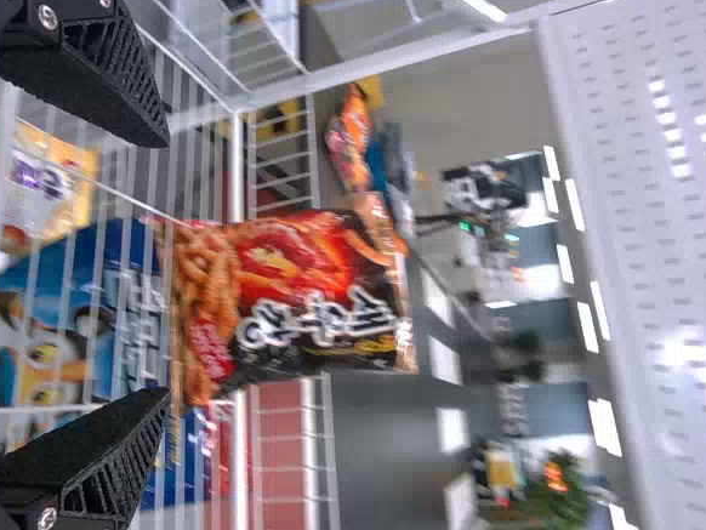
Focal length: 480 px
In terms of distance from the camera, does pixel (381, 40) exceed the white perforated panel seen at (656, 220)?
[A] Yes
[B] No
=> A
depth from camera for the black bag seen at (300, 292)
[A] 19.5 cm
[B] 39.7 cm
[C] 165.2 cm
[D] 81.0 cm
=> B
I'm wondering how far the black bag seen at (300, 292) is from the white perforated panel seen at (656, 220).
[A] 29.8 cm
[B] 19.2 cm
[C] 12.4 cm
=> A
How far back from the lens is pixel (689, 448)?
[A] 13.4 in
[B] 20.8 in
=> A
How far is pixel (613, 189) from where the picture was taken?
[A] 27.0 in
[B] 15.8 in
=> B
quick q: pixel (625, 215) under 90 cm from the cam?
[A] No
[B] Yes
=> B
